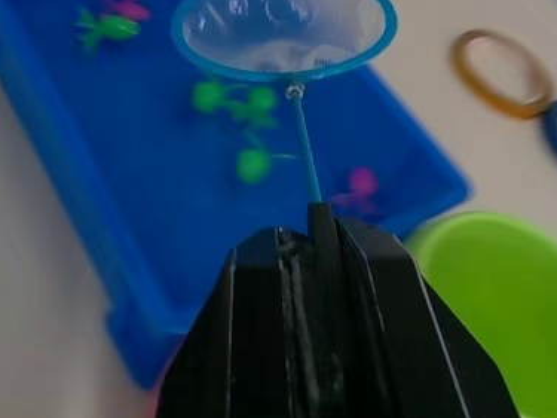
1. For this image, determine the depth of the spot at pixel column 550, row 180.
0.498 metres
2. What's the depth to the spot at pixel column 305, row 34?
0.206 metres
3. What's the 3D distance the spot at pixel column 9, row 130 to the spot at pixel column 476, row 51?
0.423 metres
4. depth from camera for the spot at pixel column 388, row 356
0.062 metres
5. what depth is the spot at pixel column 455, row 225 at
0.292 metres
